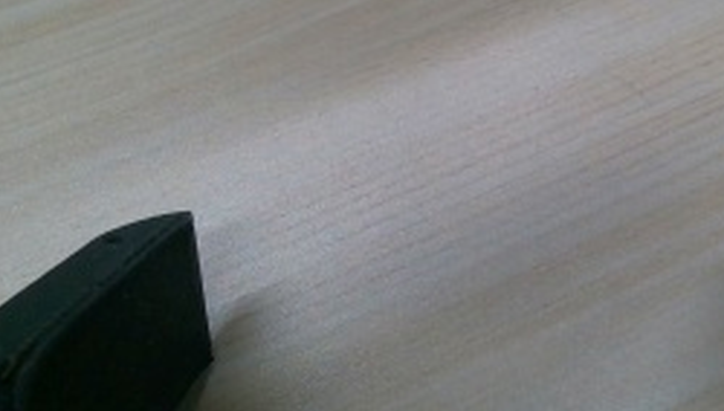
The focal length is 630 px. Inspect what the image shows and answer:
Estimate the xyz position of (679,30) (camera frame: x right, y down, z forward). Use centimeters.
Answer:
(6.5, -3.6, 12.1)

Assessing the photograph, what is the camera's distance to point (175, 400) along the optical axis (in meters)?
0.083

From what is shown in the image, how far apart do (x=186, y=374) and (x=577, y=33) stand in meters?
0.096

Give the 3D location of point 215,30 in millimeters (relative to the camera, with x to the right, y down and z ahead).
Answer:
(-29, -36, 135)

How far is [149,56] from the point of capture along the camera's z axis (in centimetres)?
13.4

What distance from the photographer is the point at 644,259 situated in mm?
102

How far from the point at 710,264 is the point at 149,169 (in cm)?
10.2

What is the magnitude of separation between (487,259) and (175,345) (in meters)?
0.051

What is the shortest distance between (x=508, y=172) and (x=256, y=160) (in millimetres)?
47

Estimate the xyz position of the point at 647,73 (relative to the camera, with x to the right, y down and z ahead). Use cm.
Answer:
(5.6, -2.6, 11.8)

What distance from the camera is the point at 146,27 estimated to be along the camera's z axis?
13.7 cm

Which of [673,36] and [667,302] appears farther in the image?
[673,36]

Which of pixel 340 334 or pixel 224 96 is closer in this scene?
pixel 340 334

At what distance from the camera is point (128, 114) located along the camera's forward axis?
0.421 feet

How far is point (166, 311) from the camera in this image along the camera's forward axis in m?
0.080

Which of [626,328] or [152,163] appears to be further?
[152,163]

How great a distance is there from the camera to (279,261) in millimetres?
111

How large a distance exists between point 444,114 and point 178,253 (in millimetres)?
58

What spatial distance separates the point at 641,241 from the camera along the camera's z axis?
104 millimetres

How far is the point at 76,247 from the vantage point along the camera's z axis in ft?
0.379
